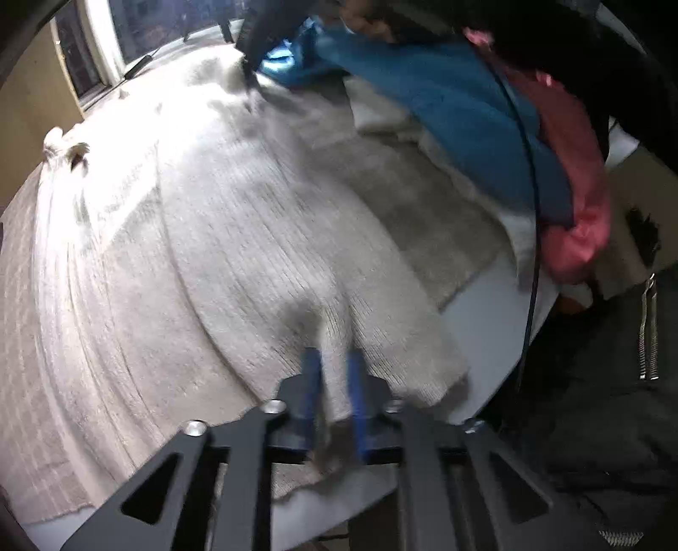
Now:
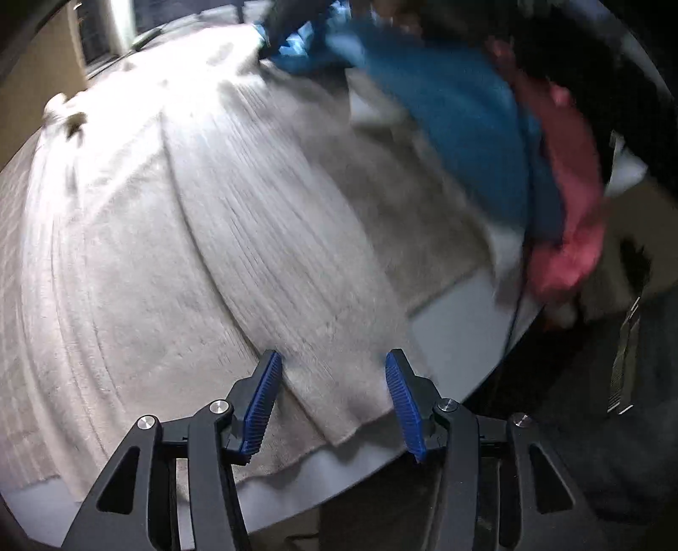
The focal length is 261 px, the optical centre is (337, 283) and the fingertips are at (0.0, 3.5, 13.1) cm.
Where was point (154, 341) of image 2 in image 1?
[186, 360]
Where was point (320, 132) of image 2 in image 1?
[327, 140]
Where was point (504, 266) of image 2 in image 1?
[523, 250]
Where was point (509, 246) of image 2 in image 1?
[524, 231]
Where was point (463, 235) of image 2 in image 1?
[479, 225]
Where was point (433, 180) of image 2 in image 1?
[443, 175]
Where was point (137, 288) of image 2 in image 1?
[162, 309]
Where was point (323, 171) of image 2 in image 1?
[337, 178]
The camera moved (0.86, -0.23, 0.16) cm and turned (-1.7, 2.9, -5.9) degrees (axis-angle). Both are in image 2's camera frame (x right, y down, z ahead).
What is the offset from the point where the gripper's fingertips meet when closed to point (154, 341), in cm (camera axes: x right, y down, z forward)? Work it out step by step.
Same point in image 1: (186, 360)
Lens distortion: too large to triangulate
Depth ≈ 11.1 cm
Right of the camera ≈ -9.7 cm
Down from the camera ≈ 3.1 cm
From the fingertips = (right, down, depth) − fingertips = (-9.7, 3.1, 11.1) − (0.0, 3.5, 13.1) = (-9.7, -0.4, -2.0) cm
Between the fingers? no
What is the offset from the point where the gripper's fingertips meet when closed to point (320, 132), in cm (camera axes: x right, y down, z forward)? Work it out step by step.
Same point in image 1: (327, 140)
Lens distortion: too large to triangulate
Depth ≈ 17.1 cm
Right of the camera ≈ -1.2 cm
Down from the camera ≈ -11.3 cm
From the fingertips = (right, down, depth) − fingertips = (-1.2, -11.3, 17.1) − (0.0, 3.5, 13.1) = (-1.2, -14.8, 4.0) cm
Between the fingers? no
